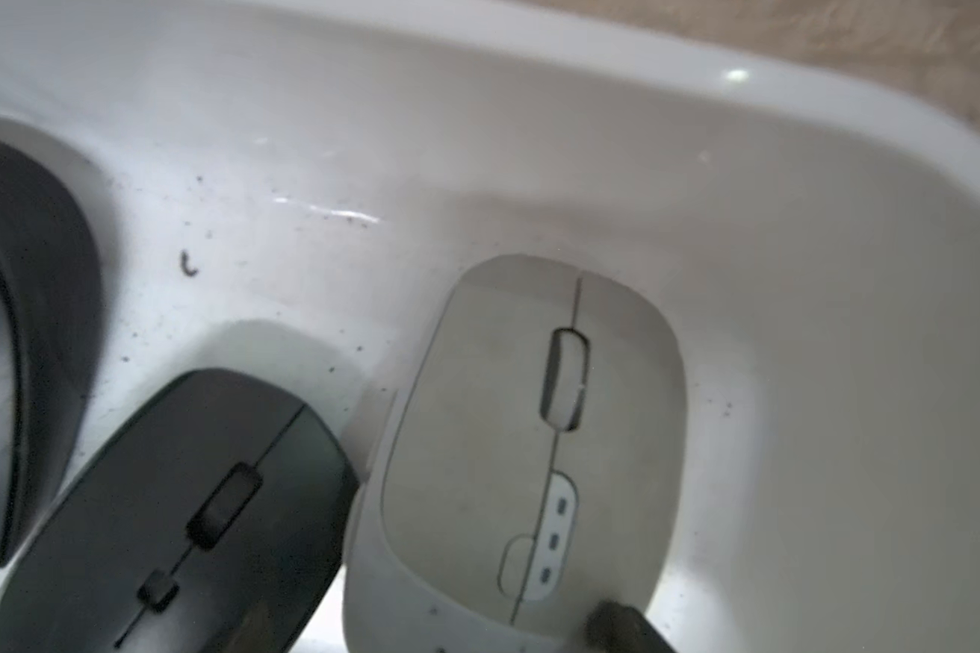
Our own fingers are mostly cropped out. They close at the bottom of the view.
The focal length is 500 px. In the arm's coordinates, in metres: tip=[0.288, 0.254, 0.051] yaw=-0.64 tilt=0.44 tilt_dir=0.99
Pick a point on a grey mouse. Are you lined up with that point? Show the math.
Grey mouse: pixel (527, 468)
Where the gripper would land: (438, 641)
Error right in the picture ~ 0.016 m
Error up in the picture ~ 0.032 m
Picture right, in the arm's axes = (cos(yaw), sin(yaw)) = (cos(-0.64), sin(-0.64)) = (0.802, -0.597)
Picture up, in the arm's axes = (-sin(yaw), cos(yaw)) = (0.597, 0.802)
Move = error right * picture right + error up * picture up = 0.016 * (0.802, -0.597) + 0.032 * (0.597, 0.802) = (0.032, 0.016) m
New position = tip + move = (0.288, 0.254) + (0.032, 0.016) = (0.320, 0.270) m
Distance to move = sqrt(0.032**2 + 0.016**2) = 0.036 m
Lined up (within 0.02 m)? 0.036 >= 0.02, so no
